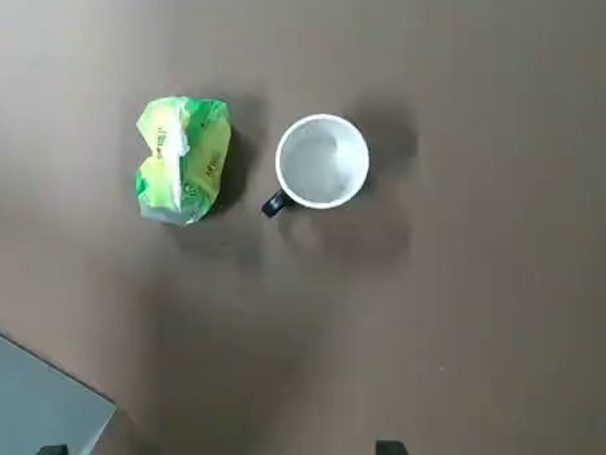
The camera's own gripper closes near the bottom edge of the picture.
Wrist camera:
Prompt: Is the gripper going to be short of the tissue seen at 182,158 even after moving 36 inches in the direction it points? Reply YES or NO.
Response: NO.

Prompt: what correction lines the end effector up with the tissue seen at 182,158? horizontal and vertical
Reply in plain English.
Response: 2.7 inches to the left and 4.7 inches up, then it's aligned.

